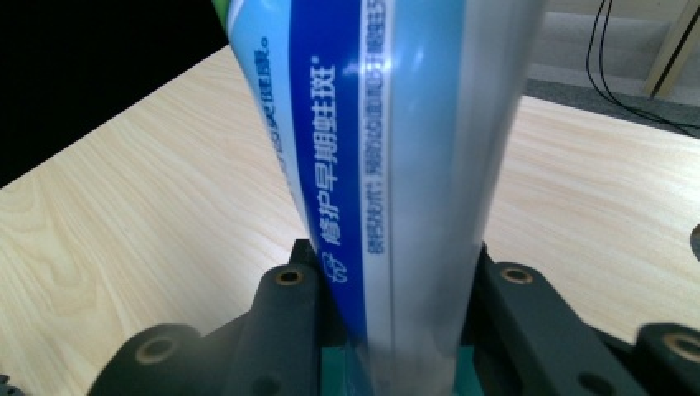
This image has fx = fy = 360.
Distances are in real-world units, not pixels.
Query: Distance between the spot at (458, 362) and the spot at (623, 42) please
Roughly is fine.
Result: I'd say 146 cm.
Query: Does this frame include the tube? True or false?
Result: true
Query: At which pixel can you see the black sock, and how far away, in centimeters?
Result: This photo doesn't show any black sock.
